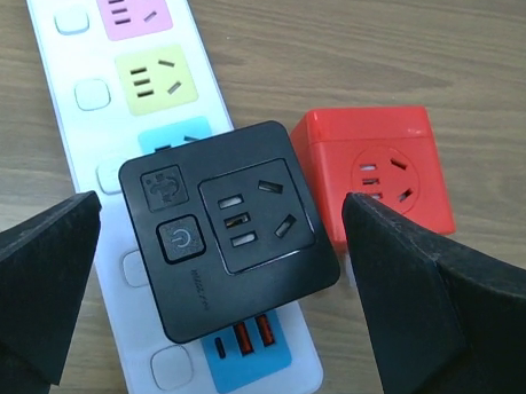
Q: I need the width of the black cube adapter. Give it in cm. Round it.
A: 6
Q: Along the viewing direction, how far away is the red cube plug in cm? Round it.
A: 19
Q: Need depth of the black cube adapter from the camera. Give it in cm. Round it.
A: 14
